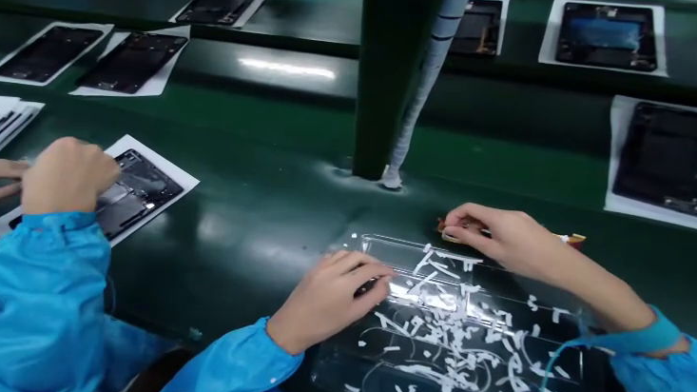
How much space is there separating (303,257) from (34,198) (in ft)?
1.006

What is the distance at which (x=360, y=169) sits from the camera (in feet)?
1.396

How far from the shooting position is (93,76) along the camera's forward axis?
1.923 feet

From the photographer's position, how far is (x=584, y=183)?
1.526ft

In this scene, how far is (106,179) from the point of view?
32.3 cm

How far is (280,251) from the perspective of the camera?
1.333ft

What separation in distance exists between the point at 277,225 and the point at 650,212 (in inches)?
20.13

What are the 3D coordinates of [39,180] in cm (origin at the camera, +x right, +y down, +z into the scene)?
(-31.9, -2.0, 26.9)

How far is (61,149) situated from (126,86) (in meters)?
0.394

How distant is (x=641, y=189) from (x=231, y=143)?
0.616 meters

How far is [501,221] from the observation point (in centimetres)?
32.4

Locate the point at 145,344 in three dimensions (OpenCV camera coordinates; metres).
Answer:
(-0.369, 0.357, 0.504)

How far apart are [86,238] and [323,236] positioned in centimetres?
27.2

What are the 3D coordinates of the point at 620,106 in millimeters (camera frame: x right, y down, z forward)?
(440, -195, 533)

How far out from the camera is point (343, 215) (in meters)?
0.427

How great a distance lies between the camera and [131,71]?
58.9 centimetres

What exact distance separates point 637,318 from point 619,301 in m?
0.018

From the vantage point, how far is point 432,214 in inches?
17.07
